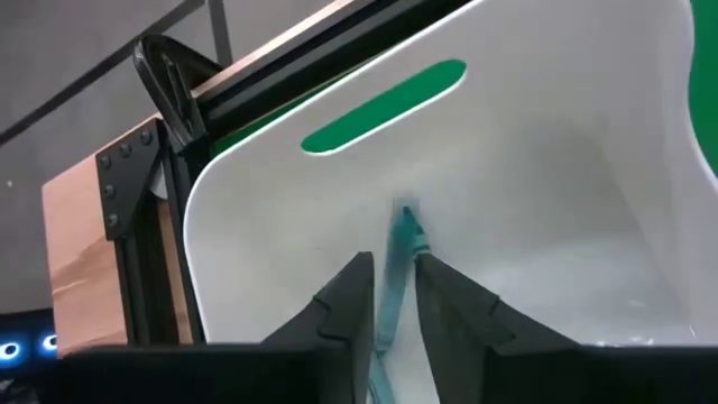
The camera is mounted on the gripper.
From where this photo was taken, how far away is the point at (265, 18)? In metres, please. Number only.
1.319
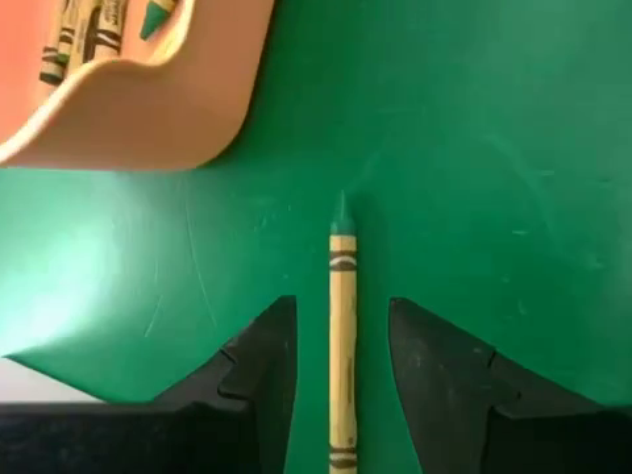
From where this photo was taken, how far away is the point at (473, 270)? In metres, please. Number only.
0.125
